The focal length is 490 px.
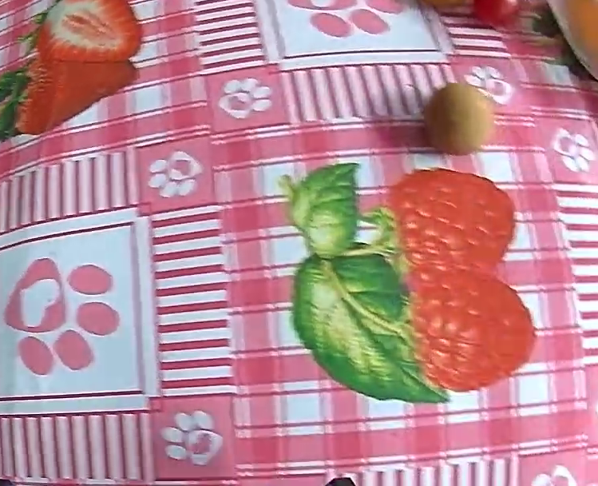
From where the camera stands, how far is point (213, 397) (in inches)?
6.07

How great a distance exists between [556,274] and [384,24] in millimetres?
116

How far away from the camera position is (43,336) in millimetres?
161

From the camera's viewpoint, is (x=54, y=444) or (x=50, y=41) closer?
(x=54, y=444)

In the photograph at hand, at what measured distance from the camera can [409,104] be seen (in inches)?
7.14

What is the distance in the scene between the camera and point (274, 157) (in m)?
0.176

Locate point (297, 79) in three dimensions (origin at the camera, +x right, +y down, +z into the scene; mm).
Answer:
(2, -64, 185)

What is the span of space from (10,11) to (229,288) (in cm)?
19.3

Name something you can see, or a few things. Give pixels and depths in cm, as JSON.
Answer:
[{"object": "strawberry-print tablecloth", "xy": [221, 230], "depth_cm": 17.0}]

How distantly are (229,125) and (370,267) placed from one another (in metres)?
0.072

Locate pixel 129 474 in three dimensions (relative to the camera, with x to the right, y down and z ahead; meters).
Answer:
(-0.056, 0.079, 0.148)

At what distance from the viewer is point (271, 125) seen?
180 millimetres

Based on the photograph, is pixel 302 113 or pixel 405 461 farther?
pixel 302 113

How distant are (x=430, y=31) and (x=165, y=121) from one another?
116 millimetres

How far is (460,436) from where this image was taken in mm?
149

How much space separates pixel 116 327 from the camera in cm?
16.2

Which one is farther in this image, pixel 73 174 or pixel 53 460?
pixel 73 174

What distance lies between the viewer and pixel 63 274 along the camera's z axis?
0.167 m
